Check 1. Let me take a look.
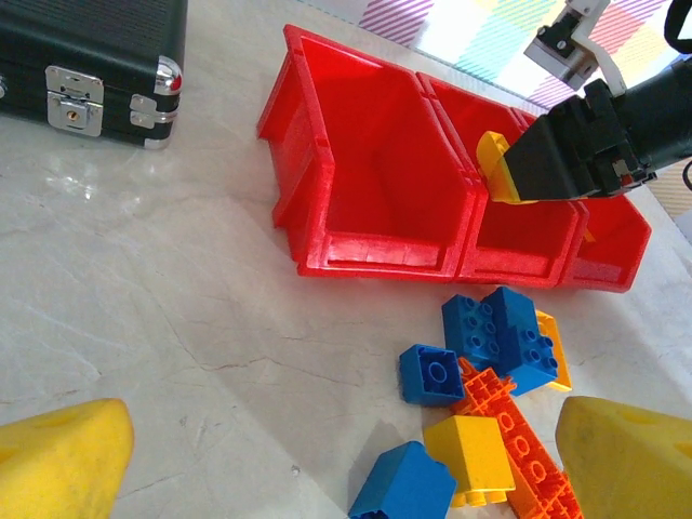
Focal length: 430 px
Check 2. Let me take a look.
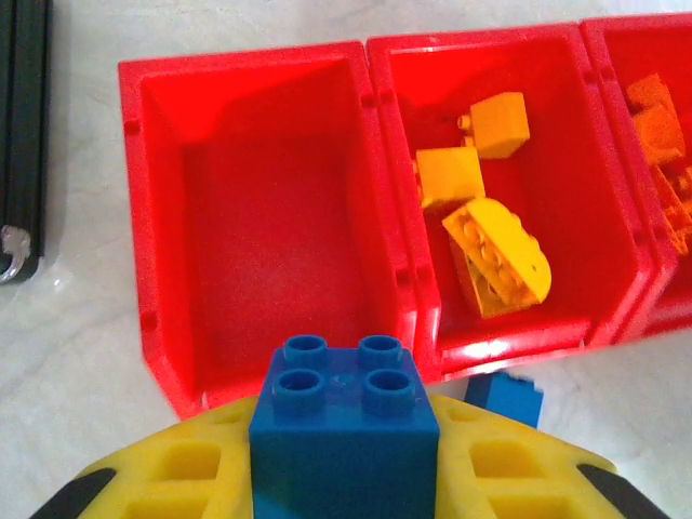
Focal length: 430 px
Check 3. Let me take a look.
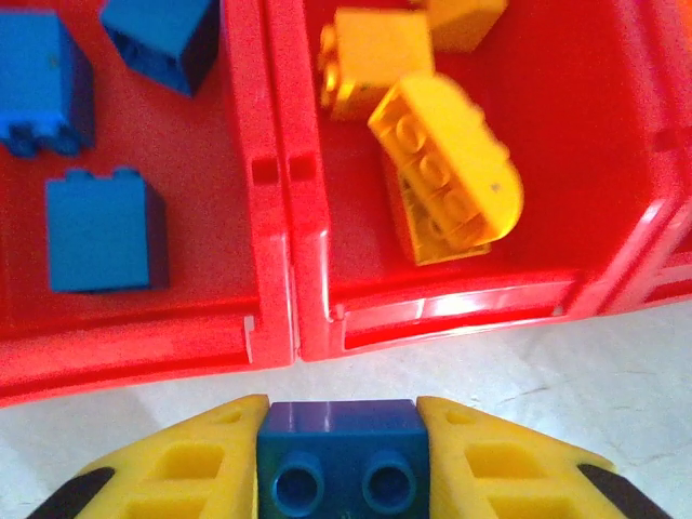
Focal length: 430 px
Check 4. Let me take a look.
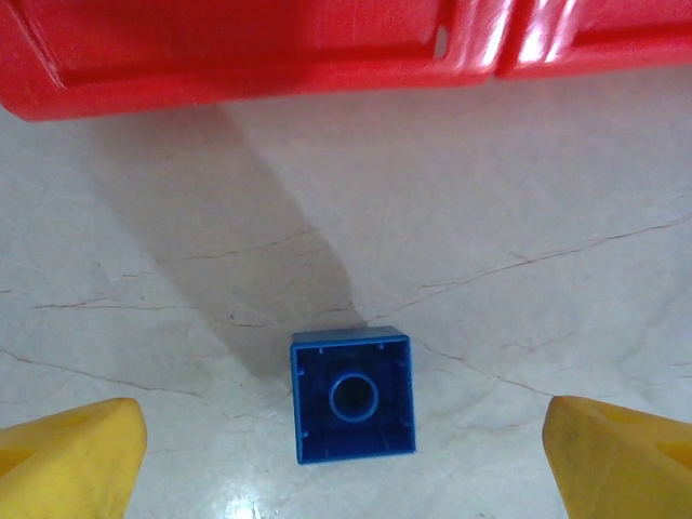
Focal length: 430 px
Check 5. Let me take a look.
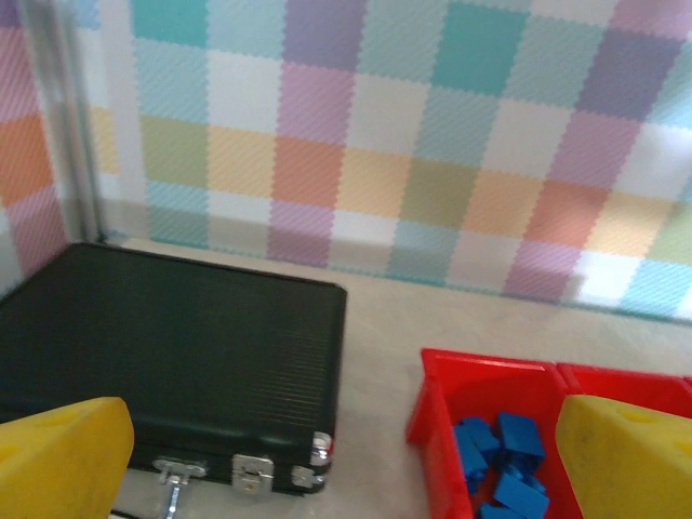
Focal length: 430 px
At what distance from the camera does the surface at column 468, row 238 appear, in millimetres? ~590 millimeters
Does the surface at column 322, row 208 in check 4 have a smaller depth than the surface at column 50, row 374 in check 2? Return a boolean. True
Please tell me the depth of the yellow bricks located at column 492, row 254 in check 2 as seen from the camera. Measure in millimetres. ~237 millimeters
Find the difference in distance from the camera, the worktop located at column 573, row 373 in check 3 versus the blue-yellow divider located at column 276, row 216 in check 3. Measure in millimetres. ~94 millimeters
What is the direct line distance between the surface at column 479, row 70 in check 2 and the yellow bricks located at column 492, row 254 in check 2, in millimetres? ~106 millimeters
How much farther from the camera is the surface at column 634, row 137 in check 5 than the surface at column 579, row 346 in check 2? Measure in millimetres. 267 millimeters
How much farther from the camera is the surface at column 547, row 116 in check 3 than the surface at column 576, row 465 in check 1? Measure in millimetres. 77 millimeters
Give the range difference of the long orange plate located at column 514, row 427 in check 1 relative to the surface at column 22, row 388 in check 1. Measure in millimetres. ~87 millimeters
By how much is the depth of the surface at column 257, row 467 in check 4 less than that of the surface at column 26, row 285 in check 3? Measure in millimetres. 35 millimeters
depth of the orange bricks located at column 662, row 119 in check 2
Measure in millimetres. ~267 millimeters
